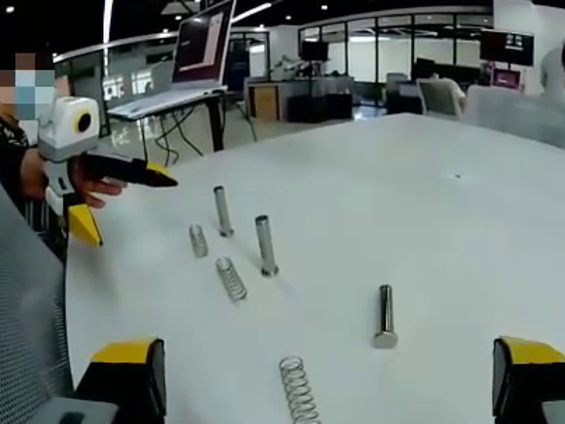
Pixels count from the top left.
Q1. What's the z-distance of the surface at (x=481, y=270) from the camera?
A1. 25.8 cm

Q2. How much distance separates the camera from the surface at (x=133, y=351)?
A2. 8.6 cm

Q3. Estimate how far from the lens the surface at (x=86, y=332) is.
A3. 22.2 cm

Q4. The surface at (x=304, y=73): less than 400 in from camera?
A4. yes

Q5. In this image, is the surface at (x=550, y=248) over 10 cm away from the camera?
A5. yes

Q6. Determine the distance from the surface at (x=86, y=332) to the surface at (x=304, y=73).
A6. 512.5 cm

